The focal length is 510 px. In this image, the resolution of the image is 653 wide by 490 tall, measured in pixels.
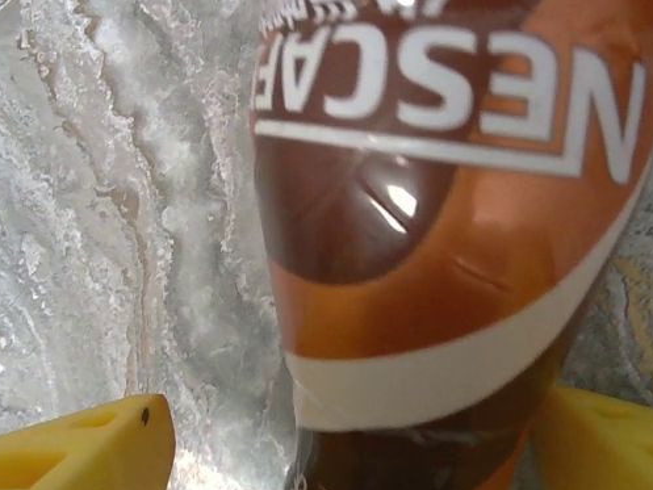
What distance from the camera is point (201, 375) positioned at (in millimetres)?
122

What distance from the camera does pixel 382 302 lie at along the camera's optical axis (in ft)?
0.19

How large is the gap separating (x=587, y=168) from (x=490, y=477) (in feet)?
0.15

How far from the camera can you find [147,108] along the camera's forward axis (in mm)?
132

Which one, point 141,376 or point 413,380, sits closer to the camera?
point 413,380

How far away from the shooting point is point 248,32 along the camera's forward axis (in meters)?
0.12

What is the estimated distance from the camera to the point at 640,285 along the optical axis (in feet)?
0.30

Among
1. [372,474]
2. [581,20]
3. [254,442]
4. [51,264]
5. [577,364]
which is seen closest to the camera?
[581,20]

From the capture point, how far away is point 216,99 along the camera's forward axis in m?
0.12

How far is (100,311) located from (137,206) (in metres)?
0.03

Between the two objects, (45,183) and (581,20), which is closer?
(581,20)

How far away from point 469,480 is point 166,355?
0.08 meters

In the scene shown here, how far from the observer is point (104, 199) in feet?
0.44

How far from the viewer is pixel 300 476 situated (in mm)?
83

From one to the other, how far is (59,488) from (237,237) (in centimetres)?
6.6

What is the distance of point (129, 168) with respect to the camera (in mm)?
133

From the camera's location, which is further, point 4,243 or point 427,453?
point 4,243

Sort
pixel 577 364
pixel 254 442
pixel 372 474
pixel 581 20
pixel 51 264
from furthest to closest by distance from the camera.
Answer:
1. pixel 51 264
2. pixel 254 442
3. pixel 577 364
4. pixel 372 474
5. pixel 581 20

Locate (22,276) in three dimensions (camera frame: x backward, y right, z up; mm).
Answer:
(-144, -83, -9)

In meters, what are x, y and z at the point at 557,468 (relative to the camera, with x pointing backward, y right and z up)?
(-0.084, 0.038, -0.037)

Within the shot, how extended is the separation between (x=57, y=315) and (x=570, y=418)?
4.92 inches

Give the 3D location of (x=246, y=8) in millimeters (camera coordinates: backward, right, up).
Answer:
(-123, -20, 58)

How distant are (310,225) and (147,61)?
0.313 ft
